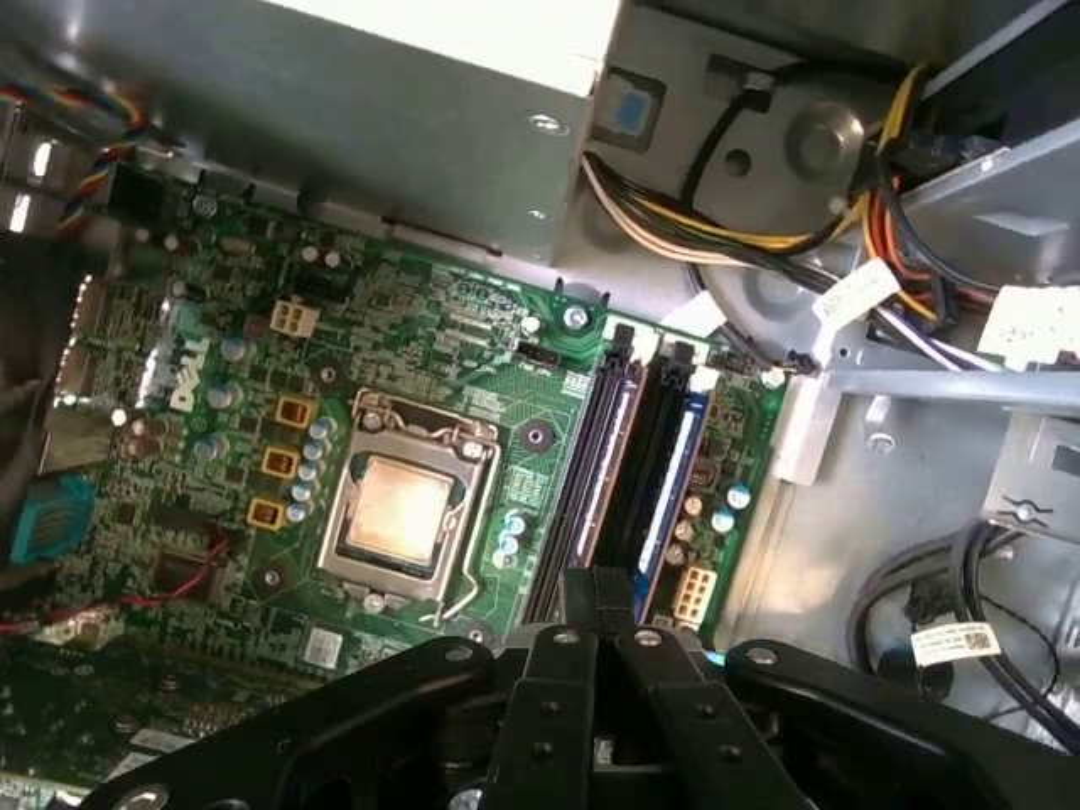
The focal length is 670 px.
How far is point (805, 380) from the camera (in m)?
0.240
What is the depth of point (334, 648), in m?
0.237
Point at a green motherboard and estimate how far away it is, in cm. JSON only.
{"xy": [361, 409], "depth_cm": 23.0}
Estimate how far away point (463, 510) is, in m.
0.230
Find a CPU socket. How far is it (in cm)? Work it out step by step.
Pixel: (417, 476)
Endpoints: (386, 606), (434, 409)
Size in the image = sqrt((434 - 386)^2 + (606 - 409)^2) = 203 px
Real size: about 7.2 cm
Distance = focal length * real size / size in the image = 670 * 7.2 / 203 = 23.8 cm
